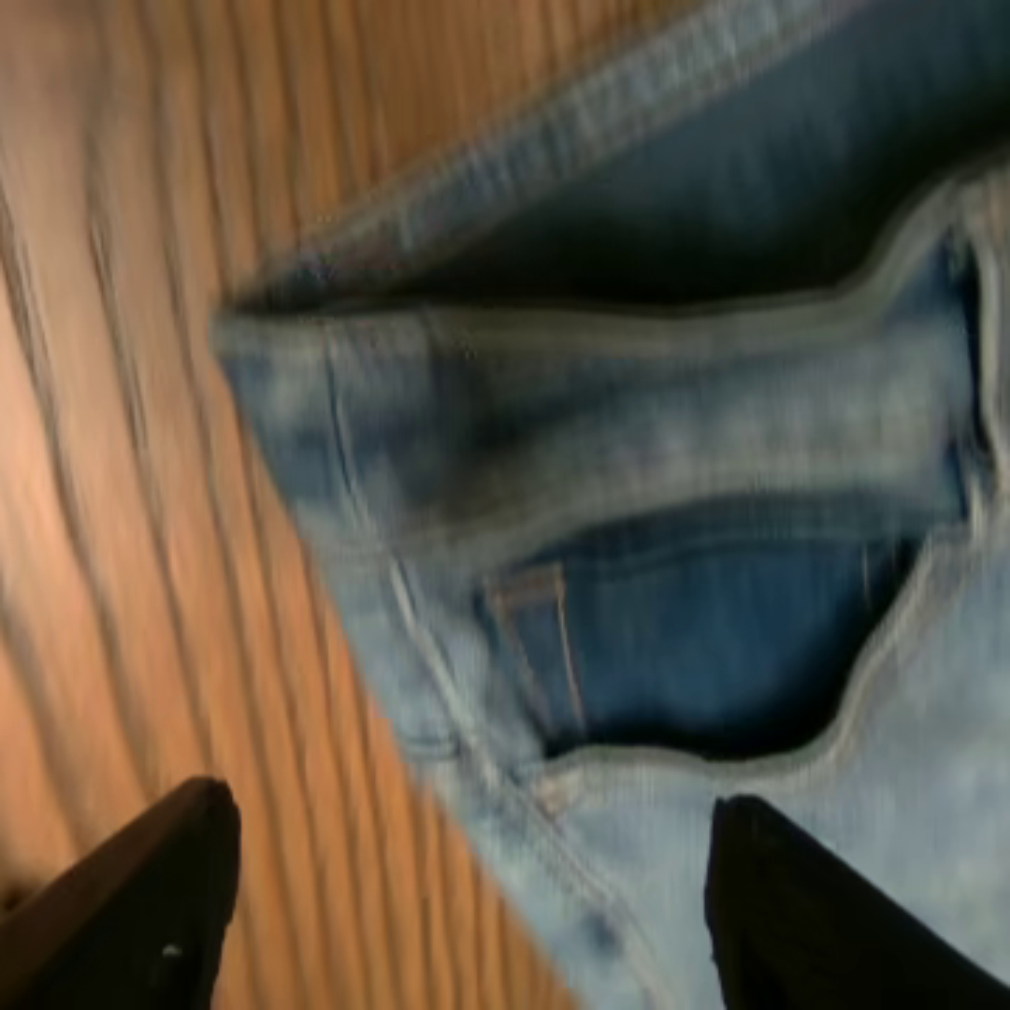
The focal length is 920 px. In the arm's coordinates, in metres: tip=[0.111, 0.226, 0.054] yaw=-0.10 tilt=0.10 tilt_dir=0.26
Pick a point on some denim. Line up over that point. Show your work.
Denim: at (809, 396)
Spot straight below the gripper: (437, 547)
Gap right in the picture ≈ 0.061 m
Gap up in the picture ≈ 0.025 m
Picture right, in the arm's axes = (cos(yaw), sin(yaw)) = (cos(-0.10), sin(-0.10)) = (0.995, -0.100)
Picture up, in the arm's axes = (-sin(yaw), cos(yaw)) = (0.100, 0.995)
Move = gap right × picture right + gap up × picture up = 0.061 × (0.995, -0.100) + 0.025 × (0.100, 0.995) = (0.063, 0.019) m
Target = tip + move = (0.111, 0.226) + (0.063, 0.019) = (0.174, 0.245) m
Distance to move = √(0.063² + 0.019²) = 0.066 m
Already lined up (within 0.02 m)? 0.066 ≥ 0.02, so no
